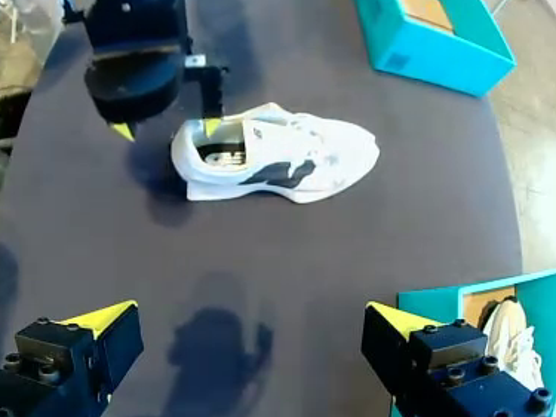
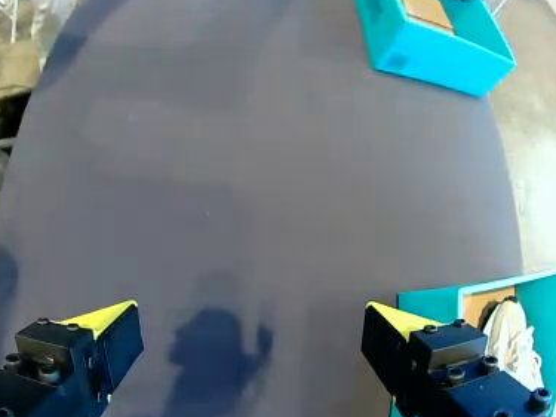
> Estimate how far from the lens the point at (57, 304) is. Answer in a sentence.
The camera is 13.8 in from the point at (57, 304).
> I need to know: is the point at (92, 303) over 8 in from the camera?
Yes
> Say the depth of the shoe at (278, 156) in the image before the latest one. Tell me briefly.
Close to 14.3 in.
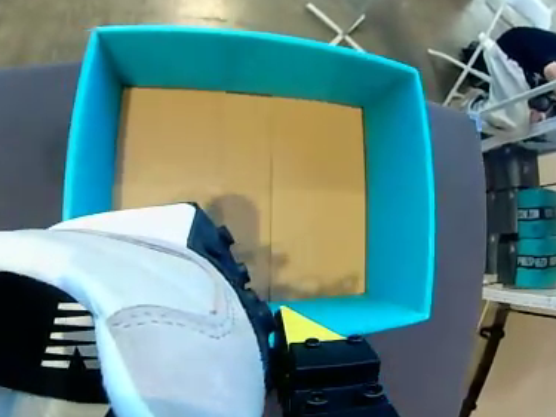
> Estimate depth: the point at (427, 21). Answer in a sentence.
The camera is 63.6 in from the point at (427, 21).
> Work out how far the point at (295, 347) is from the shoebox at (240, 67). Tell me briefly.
~12.7 in
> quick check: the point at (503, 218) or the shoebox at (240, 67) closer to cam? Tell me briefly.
The shoebox at (240, 67), I think.
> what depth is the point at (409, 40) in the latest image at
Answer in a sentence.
It's roughly 60.5 in from the lens.
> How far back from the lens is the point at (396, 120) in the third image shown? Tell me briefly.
About 14.9 in from the camera.
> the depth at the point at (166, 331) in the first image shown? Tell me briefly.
14.7 in.
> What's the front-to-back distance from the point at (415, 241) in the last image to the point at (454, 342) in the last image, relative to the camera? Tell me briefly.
Estimated 6.3 in.
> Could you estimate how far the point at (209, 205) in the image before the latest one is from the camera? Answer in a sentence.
It's about 16.8 in away.
